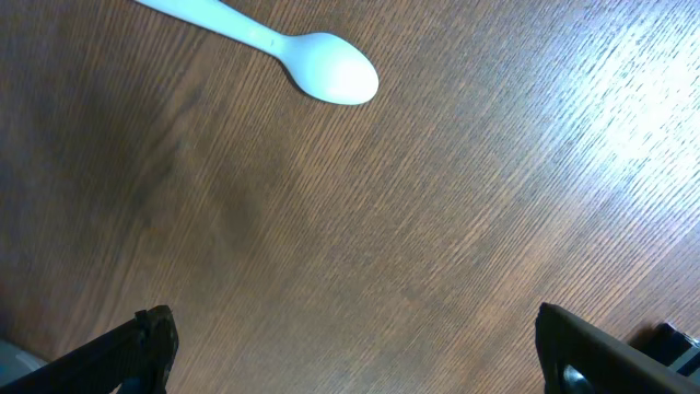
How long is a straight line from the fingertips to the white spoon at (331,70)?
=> About 5.5 in
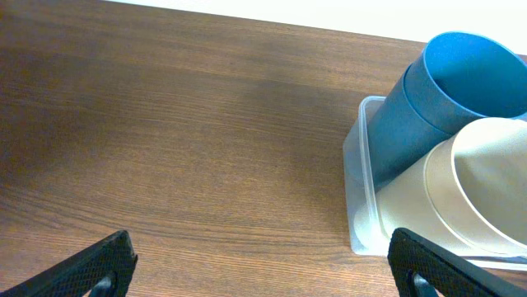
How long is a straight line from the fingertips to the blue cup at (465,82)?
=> About 11.1 in
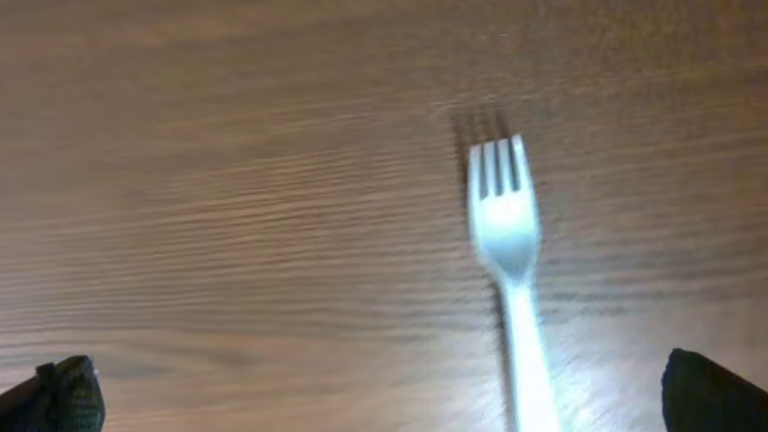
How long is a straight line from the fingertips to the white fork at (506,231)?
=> About 5.2 in
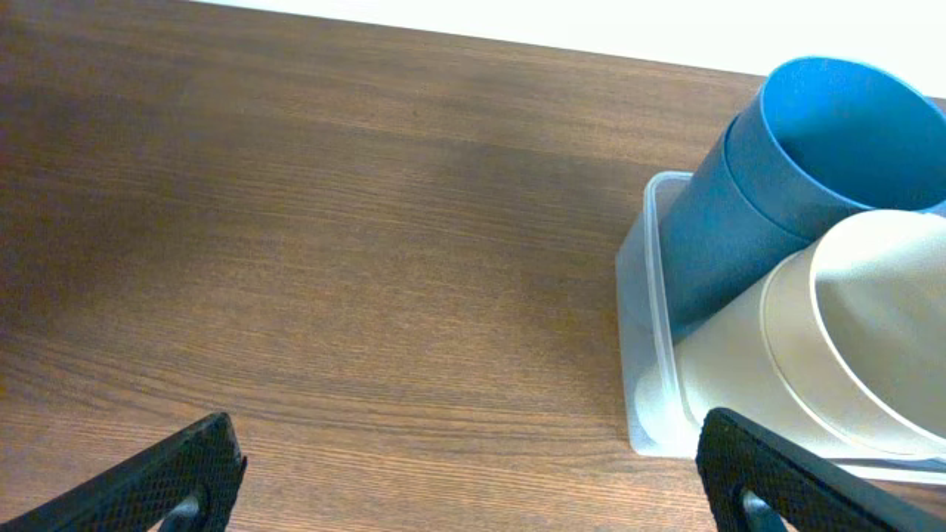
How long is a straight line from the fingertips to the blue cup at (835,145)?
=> About 11.1 in
